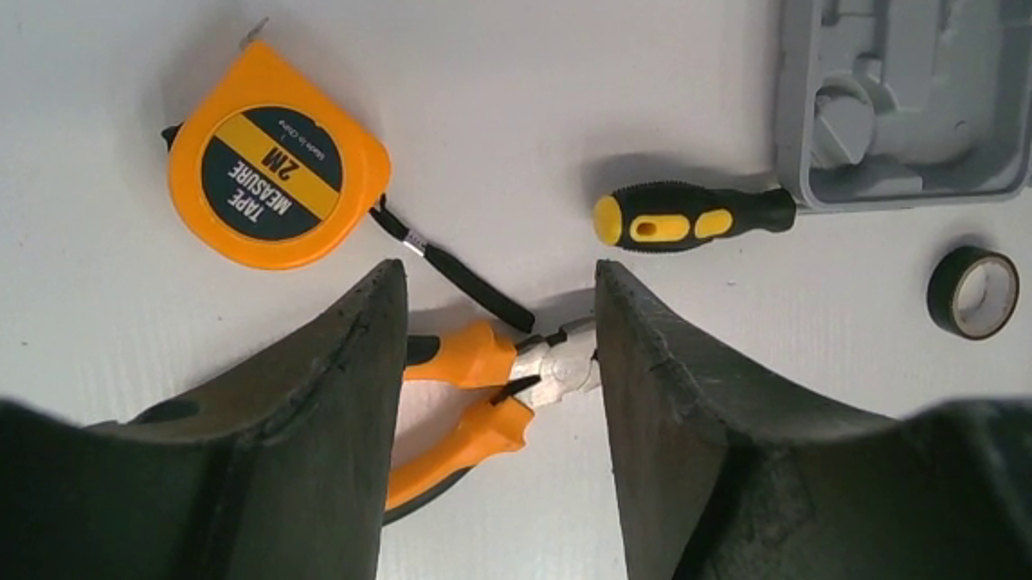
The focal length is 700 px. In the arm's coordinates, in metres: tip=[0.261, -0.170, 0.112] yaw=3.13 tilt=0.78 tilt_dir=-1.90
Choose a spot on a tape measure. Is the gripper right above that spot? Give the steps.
Tape measure: at (274, 172)
Where the gripper would land: (417, 207)
Gap right in the picture ~ -0.045 m
Gap up in the picture ~ 0.016 m
Picture right, in the arm's axes = (cos(yaw), sin(yaw)) = (cos(3.13), sin(3.13)) = (-1.000, 0.012)
Picture up, in the arm's axes = (-sin(yaw), cos(yaw)) = (-0.012, -1.000)
Move = gap right * picture right + gap up * picture up = -0.045 * (-1.000, 0.012) + 0.016 * (-0.012, -1.000) = (0.045, -0.017) m
New position = tip + move = (0.261, -0.170) + (0.045, -0.017) = (0.306, -0.187) m
Length of the move = sqrt(0.045**2 + (-0.017)**2) = 0.048 m
Lined up (within 0.02 m)? 0.048 >= 0.02, so no
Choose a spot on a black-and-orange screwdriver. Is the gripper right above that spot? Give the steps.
Black-and-orange screwdriver: at (654, 217)
Where the gripper would land: (417, 207)
Gap right in the picture ~ 0.080 m
Gap up in the picture ~ -0.005 m
Picture right, in the arm's axes = (cos(yaw), sin(yaw)) = (cos(3.13), sin(3.13)) = (-1.000, 0.012)
Picture up, in the arm's axes = (-sin(yaw), cos(yaw)) = (-0.012, -1.000)
Move = gap right * picture right + gap up * picture up = 0.080 * (-1.000, 0.012) + (-0.005) * (-0.012, -1.000) = (-0.080, 0.006) m
New position = tip + move = (0.261, -0.170) + (-0.080, 0.006) = (0.181, -0.164) m
Length of the move = sqrt((-0.080)**2 + 0.006**2) = 0.080 m
Lined up (within 0.02 m)? 0.080 >= 0.02, so no
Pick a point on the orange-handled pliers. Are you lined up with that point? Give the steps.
Orange-handled pliers: at (537, 370)
Where the gripper would land: (417, 207)
Gap right in the picture ~ 0.039 m
Gap up in the picture ~ -0.060 m
Picture right, in the arm's axes = (cos(yaw), sin(yaw)) = (cos(3.13), sin(3.13)) = (-1.000, 0.012)
Picture up, in the arm's axes = (-sin(yaw), cos(yaw)) = (-0.012, -1.000)
Move = gap right * picture right + gap up * picture up = 0.039 * (-1.000, 0.012) + (-0.060) * (-0.012, -1.000) = (-0.038, 0.060) m
New position = tip + move = (0.261, -0.170) + (-0.038, 0.060) = (0.223, -0.110) m
Length of the move = sqrt((-0.038)**2 + 0.060**2) = 0.071 m
Lined up (within 0.02 m)? 0.071 >= 0.02, so no
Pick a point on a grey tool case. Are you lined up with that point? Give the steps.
Grey tool case: at (926, 90)
Where the gripper would land: (417, 207)
Gap right in the picture ~ 0.210 m
Gap up in the picture ~ 0.038 m
Picture right, in the arm's axes = (cos(yaw), sin(yaw)) = (cos(3.13), sin(3.13)) = (-1.000, 0.012)
Picture up, in the arm's axes = (-sin(yaw), cos(yaw)) = (-0.012, -1.000)
Move = gap right * picture right + gap up * picture up = 0.210 * (-1.000, 0.012) + 0.038 * (-0.012, -1.000) = (-0.210, -0.035) m
New position = tip + move = (0.261, -0.170) + (-0.210, -0.035) = (0.051, -0.205) m
Length of the move = sqrt((-0.210)**2 + (-0.035)**2) = 0.213 m
Lined up (within 0.02 m)? 0.213 >= 0.02, so no
